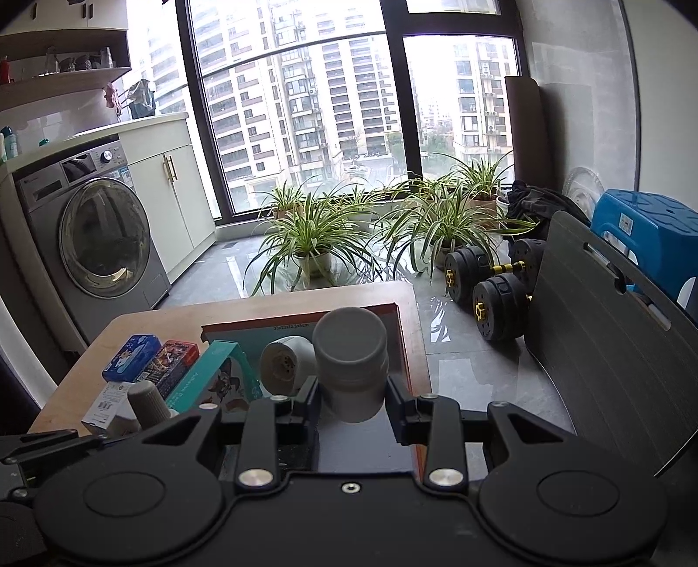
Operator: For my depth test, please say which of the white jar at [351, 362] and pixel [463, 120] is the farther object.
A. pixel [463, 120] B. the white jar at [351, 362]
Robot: A. pixel [463, 120]
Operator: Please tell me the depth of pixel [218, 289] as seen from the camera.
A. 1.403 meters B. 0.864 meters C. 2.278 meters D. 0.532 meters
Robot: A. 1.403 meters
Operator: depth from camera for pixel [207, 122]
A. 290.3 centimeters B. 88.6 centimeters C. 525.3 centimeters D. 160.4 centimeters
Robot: D. 160.4 centimeters
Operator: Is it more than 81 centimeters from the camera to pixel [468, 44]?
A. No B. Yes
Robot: B. Yes
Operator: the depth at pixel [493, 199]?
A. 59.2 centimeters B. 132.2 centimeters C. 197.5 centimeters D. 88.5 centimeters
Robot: B. 132.2 centimeters
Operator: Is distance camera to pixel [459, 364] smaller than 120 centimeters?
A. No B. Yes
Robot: B. Yes
